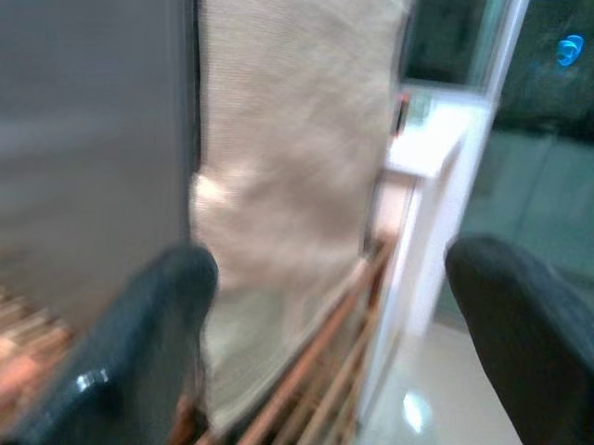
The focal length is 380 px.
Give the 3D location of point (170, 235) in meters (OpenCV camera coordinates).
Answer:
(-0.100, 0.010, 0.297)

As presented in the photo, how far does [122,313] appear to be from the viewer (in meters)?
0.064

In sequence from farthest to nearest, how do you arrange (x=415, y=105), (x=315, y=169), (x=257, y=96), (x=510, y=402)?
(x=415, y=105) > (x=315, y=169) > (x=257, y=96) > (x=510, y=402)

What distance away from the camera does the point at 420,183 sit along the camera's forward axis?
27.06 inches

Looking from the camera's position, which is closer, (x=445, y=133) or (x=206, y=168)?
(x=206, y=168)

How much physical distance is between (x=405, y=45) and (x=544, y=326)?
42.5cm

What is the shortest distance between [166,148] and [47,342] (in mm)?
302

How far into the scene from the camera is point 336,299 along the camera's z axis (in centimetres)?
44.9

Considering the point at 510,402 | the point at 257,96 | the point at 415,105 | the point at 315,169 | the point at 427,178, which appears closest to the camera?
the point at 510,402

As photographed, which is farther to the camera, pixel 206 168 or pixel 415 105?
pixel 415 105

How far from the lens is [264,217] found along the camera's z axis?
27.3cm

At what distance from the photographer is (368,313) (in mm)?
798

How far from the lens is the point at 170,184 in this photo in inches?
10.99

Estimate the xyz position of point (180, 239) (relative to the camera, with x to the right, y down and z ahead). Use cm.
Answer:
(-9.1, 1.3, 29.2)

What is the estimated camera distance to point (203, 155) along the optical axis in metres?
0.254

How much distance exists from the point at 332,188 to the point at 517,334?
0.922 feet

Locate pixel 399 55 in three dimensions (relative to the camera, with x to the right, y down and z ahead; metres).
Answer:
(0.111, -0.184, 0.410)

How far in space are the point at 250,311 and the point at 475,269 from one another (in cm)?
23.0

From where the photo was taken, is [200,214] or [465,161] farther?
[465,161]

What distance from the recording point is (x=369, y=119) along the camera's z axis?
37.6cm

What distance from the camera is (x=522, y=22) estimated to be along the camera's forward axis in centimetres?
96.8

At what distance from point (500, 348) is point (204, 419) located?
318mm

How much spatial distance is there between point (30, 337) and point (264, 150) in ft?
1.228
